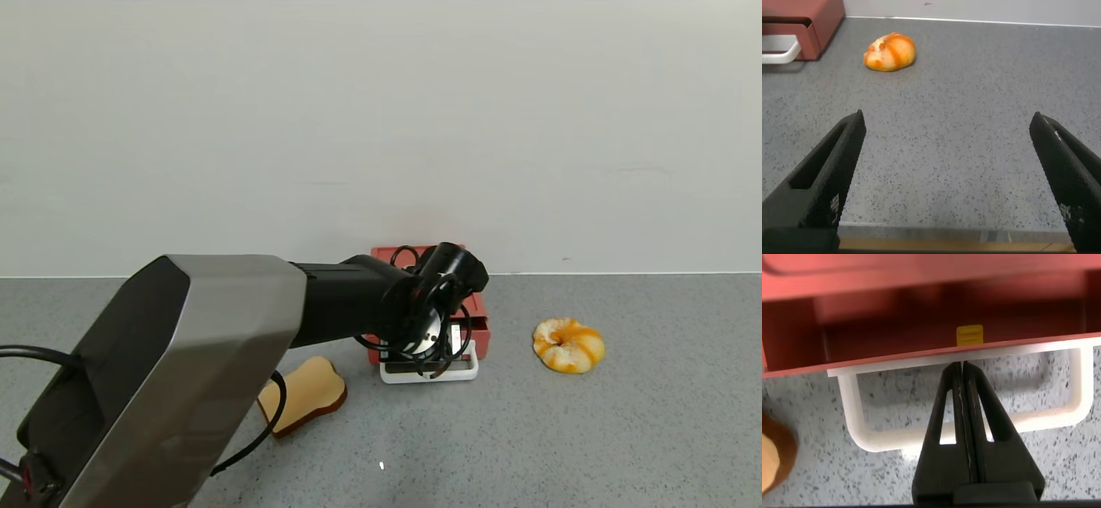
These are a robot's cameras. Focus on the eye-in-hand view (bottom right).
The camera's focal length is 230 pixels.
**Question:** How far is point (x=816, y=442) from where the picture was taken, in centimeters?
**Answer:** ~17.7 cm

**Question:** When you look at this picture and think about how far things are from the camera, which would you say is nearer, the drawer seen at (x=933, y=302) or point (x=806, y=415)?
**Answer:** the drawer seen at (x=933, y=302)

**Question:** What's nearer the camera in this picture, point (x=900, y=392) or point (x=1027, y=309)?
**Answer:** point (x=1027, y=309)

